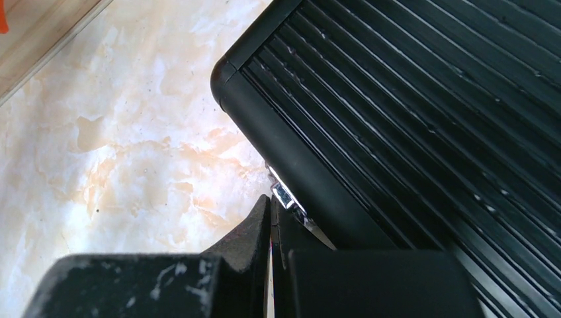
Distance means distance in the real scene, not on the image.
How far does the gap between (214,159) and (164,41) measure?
0.326ft

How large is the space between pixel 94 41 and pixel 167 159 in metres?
0.135

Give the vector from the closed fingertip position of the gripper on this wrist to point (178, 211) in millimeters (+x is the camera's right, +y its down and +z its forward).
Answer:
(-60, 11, 29)

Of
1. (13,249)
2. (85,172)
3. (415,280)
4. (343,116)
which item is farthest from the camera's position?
(13,249)

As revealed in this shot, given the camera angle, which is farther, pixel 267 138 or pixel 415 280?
pixel 267 138

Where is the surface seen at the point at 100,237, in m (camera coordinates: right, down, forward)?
(-0.128, 0.054, 0.201)

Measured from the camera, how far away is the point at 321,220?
85 millimetres

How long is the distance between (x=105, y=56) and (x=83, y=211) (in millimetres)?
122

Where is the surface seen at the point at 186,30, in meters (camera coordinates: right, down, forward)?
(-0.065, -0.090, 0.196)

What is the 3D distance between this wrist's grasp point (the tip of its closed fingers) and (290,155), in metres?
0.067

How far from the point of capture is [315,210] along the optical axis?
0.283 feet

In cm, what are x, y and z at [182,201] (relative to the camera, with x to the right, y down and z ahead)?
(-6.1, 2.5, 17.8)

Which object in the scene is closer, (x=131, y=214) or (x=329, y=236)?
(x=329, y=236)

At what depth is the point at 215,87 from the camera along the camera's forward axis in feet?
0.329

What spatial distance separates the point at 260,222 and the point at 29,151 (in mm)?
260

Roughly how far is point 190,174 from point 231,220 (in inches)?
1.63

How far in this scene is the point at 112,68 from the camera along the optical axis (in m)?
0.220

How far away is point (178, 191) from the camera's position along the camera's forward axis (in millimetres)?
180

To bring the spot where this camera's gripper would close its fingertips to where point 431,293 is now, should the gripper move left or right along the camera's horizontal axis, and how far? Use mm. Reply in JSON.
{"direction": "right", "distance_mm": 20}

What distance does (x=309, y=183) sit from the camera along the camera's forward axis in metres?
0.084

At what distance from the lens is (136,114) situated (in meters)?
0.203

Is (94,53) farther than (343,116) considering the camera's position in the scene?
Yes

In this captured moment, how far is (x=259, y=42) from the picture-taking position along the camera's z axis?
9.5cm

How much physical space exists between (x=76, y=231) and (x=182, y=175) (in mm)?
105

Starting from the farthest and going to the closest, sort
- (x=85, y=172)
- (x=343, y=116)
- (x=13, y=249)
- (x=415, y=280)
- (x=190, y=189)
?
1. (x=13, y=249)
2. (x=85, y=172)
3. (x=190, y=189)
4. (x=343, y=116)
5. (x=415, y=280)

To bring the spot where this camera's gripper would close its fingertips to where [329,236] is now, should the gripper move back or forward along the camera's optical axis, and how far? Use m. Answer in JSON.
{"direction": "back", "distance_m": 0.063}

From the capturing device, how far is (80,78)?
0.234 m
